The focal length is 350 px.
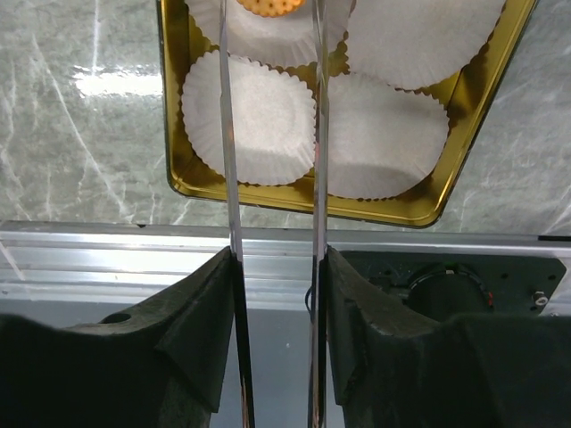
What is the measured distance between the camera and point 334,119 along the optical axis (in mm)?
232

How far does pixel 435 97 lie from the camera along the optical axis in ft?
0.731

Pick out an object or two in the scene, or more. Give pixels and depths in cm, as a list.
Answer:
- gold tin (294, 198): 23.6 cm

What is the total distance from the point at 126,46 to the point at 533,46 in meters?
0.252

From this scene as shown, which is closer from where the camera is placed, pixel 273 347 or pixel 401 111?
pixel 401 111

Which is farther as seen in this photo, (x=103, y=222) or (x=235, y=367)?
(x=235, y=367)

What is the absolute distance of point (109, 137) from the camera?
0.846 ft

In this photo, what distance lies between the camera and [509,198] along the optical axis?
0.270 metres

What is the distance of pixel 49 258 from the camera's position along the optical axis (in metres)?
0.331

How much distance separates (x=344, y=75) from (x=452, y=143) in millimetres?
78

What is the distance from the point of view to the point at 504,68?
167 mm

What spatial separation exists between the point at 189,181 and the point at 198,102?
50mm

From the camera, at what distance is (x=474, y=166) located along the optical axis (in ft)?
0.841

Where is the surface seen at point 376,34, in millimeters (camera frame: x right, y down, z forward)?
(46, -97, 191)

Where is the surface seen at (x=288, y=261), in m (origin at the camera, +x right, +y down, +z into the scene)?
(-0.003, 0.045, 0.317)

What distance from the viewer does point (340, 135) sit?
23.8 centimetres

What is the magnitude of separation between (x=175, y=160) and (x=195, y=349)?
0.492ft

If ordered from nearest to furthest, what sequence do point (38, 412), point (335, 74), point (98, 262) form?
point (38, 412) < point (335, 74) < point (98, 262)
